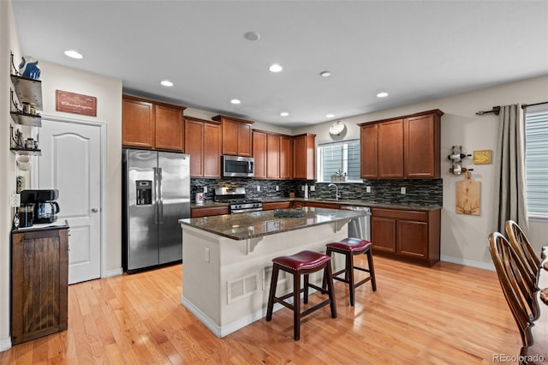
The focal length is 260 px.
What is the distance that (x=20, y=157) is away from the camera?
2418 mm

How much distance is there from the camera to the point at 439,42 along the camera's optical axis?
256cm

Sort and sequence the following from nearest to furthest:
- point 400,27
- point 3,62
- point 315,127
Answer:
point 3,62 → point 400,27 → point 315,127

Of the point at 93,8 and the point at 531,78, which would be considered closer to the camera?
the point at 93,8

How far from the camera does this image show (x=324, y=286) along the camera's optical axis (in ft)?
9.68

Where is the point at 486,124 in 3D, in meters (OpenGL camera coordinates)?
(3.12, 0.85, -3.86)

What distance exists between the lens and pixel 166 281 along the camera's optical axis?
3373 millimetres

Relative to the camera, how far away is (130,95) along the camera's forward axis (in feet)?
12.9

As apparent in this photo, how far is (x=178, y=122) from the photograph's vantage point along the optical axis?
4305 mm

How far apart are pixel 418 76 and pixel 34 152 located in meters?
4.27

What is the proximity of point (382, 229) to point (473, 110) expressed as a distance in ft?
7.41

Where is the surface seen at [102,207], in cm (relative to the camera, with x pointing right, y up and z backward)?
(-225, -33, -346)

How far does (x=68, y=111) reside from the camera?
127 inches

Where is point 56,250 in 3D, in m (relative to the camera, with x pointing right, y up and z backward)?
(-1.85, -0.58, -2.24)

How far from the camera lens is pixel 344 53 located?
279 centimetres

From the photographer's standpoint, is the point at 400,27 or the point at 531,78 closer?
the point at 400,27

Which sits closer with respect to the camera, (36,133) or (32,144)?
(32,144)

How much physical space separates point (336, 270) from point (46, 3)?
12.6ft

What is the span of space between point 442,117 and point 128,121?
486cm

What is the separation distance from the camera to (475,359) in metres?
1.88

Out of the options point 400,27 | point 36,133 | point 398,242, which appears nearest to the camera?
point 400,27

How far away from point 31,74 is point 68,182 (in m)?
1.44

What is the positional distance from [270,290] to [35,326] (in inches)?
75.6
